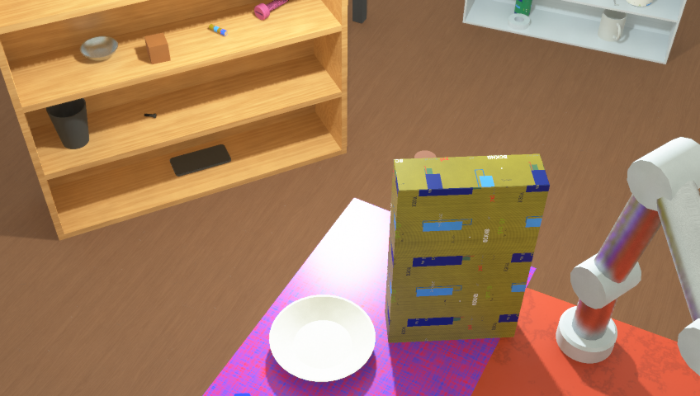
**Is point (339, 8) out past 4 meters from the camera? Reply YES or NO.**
NO

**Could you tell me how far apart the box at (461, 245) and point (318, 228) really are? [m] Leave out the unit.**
1.16

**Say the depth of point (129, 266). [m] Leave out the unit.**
2.14

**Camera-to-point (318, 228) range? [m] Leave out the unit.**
2.24

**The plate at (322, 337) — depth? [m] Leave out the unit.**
1.24

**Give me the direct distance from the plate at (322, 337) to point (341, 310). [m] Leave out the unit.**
0.05

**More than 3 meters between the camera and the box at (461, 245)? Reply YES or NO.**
NO

